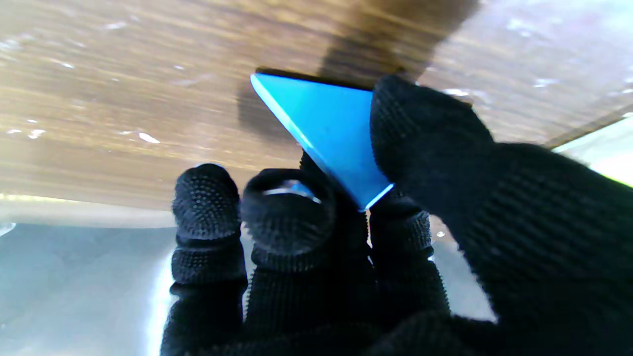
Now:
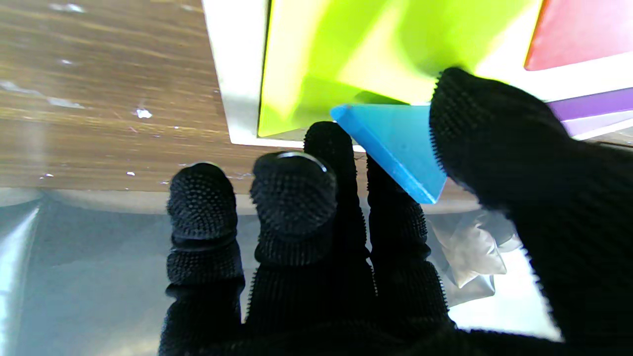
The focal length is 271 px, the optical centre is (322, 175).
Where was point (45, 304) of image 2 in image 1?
hidden
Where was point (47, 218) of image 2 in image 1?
hidden
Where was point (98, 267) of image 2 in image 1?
hidden
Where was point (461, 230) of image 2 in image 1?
hidden
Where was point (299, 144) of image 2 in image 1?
hidden
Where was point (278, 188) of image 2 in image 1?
moved
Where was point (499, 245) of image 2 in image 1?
hidden
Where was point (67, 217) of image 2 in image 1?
hidden
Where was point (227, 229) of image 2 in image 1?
on the gripper
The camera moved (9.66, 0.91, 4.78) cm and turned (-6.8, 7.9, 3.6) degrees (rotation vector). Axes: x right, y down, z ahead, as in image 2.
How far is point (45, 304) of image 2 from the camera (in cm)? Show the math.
Match in image 1: hidden, so can't triangulate
Estimated depth ≈ 31.3 cm
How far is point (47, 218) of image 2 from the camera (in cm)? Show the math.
Match in image 1: hidden, so can't triangulate
Estimated depth ≈ 32.9 cm
